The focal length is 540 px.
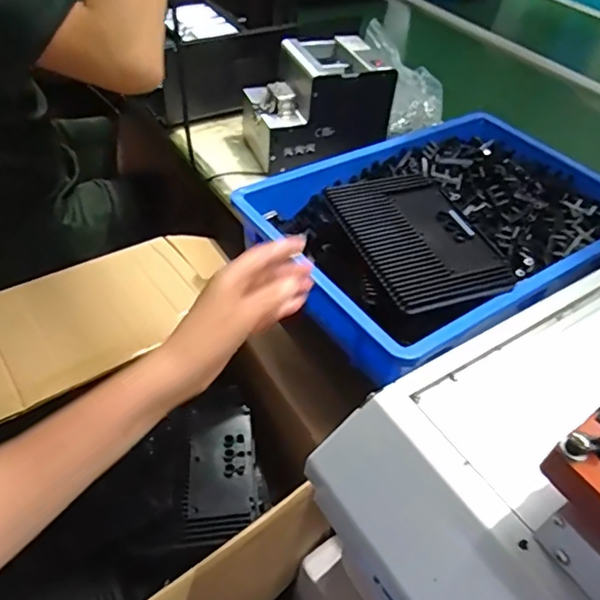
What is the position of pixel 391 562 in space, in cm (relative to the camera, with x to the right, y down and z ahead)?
(5.2, 15.0, 31.2)

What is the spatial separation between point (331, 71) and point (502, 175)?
266 millimetres

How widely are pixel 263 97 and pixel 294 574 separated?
62.5 cm

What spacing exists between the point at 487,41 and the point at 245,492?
1.461m

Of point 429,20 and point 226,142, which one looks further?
point 429,20

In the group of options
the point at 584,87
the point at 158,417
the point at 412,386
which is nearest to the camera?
the point at 412,386

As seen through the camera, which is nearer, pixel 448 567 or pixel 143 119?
pixel 448 567

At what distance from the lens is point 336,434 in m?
0.350

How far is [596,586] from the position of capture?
0.878 feet

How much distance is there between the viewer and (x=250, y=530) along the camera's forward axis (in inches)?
19.60

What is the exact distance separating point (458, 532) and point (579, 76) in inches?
68.91

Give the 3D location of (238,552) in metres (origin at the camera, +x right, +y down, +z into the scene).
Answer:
(-0.056, 0.230, 0.494)

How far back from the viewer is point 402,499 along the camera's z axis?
322 mm

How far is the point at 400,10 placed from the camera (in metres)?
1.393

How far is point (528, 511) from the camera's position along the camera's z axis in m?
0.300

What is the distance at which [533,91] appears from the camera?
1.701 meters

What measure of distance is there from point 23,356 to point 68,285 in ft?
0.348

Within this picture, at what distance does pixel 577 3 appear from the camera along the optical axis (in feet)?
5.107

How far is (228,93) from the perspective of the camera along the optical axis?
0.840 metres

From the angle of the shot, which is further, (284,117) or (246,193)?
(284,117)

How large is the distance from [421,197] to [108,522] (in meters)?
0.479

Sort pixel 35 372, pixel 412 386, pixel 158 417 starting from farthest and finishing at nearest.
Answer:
pixel 35 372
pixel 158 417
pixel 412 386

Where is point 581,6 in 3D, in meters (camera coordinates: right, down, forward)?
(0.795, -0.829, 1.536)
